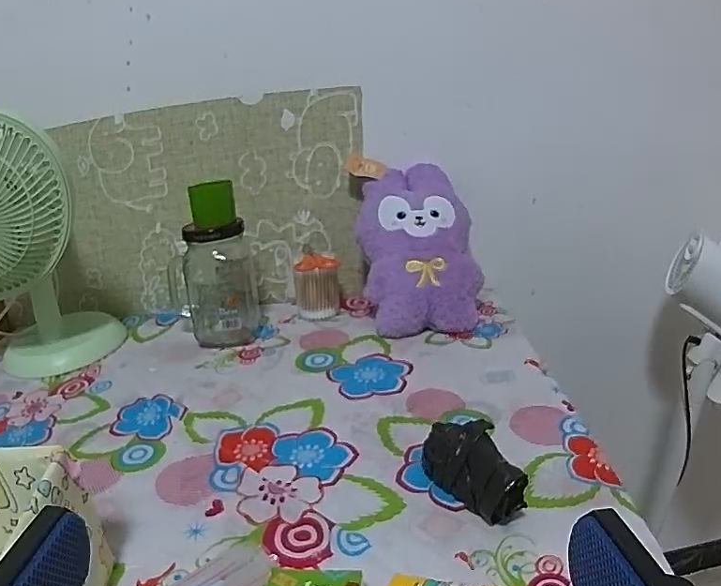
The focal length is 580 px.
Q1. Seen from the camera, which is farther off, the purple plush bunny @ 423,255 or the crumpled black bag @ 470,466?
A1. The purple plush bunny.

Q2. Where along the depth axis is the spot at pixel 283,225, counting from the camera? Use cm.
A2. 76.9 cm.

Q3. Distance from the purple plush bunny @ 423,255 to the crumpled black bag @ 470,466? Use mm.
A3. 322 mm.

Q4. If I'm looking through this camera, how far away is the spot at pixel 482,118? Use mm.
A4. 735 mm.

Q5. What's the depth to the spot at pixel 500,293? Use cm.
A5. 81.4 cm.

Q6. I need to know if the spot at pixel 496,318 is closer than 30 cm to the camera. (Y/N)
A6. N.

